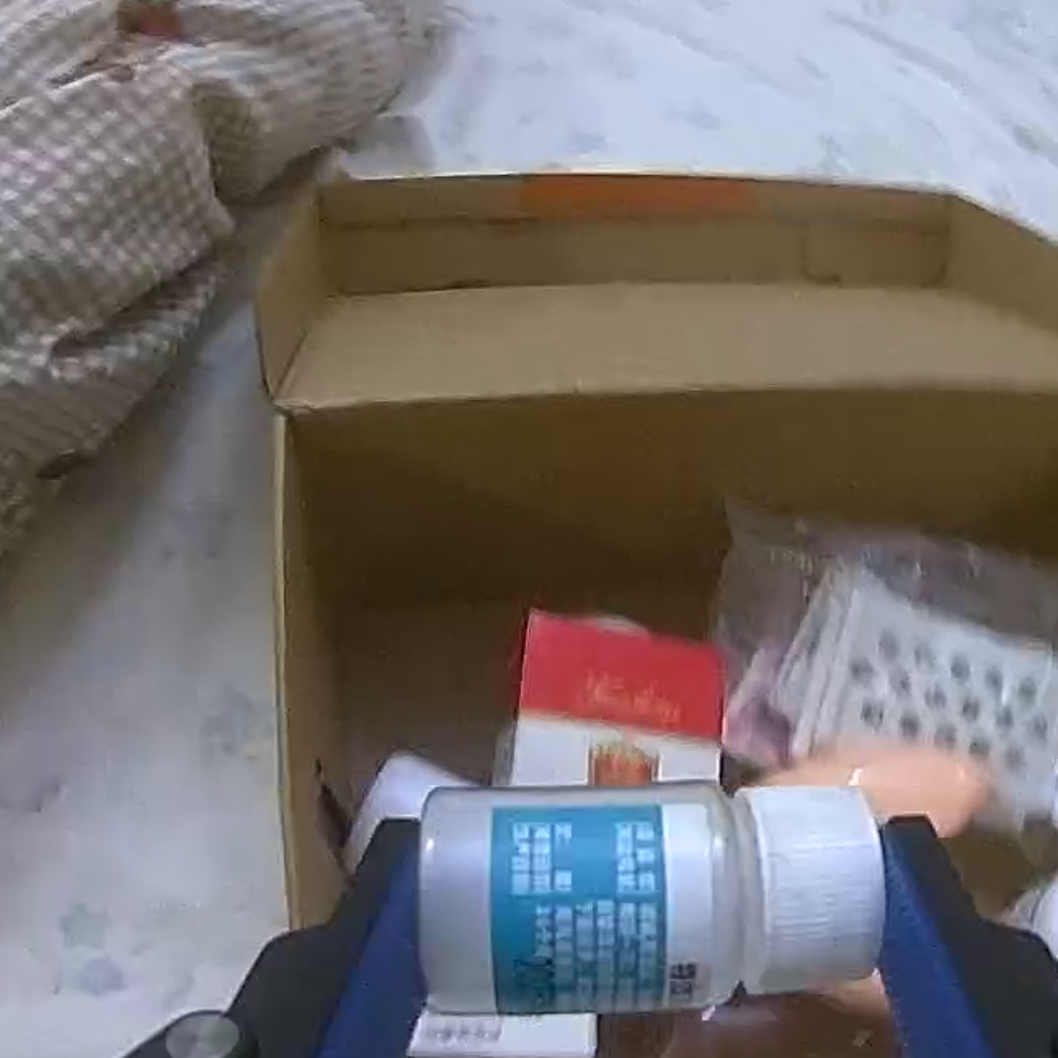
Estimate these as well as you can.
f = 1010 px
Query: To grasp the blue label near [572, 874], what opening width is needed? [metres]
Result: My estimate is 0.020 metres.
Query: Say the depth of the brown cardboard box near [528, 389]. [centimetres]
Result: Roughly 25.4 centimetres.
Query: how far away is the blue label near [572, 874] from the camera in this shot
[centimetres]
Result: Somewhere near 11.4 centimetres.
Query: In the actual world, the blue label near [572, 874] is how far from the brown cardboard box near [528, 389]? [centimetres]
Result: approx 16.4 centimetres
